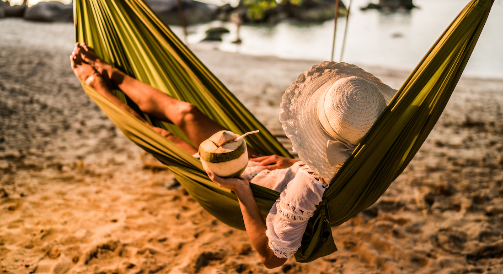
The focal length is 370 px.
Quick one: depth of the straw sun hat seen at column 331, row 112 (centimeters)? Digits only. -> 106.5
Depth estimate for the woman in hammock seen at column 303, row 121, please. Use centimeters. Digits only. -> 115.9
Along the viewing direction, how far away is the surface at column 438, row 89 (centimeters)? Digits only. -> 116.5
